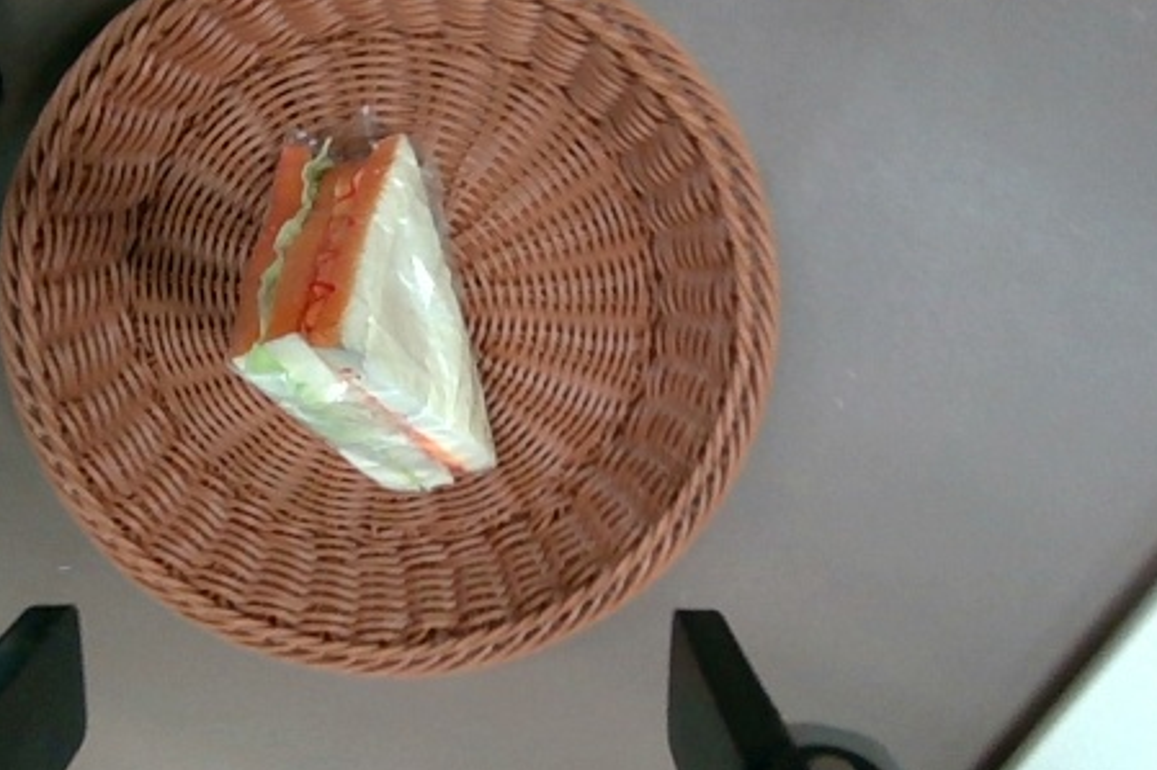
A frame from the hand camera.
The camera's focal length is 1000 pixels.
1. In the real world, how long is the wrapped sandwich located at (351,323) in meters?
0.136 metres
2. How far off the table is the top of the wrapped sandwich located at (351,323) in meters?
0.136 metres
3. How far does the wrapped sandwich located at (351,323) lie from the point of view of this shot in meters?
0.295 metres
